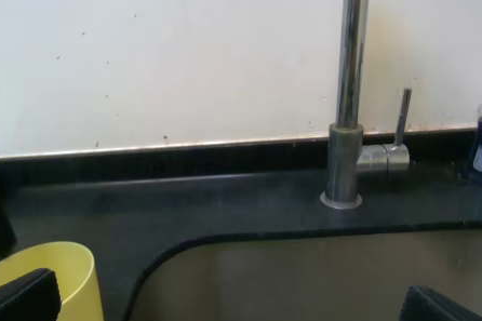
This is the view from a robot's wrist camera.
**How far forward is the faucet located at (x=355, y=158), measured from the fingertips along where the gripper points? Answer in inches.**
11.0

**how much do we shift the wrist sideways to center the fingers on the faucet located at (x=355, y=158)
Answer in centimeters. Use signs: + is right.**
13.0

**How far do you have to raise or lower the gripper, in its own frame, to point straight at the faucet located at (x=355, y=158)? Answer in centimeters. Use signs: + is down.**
9.3

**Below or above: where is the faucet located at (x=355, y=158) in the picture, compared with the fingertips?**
above

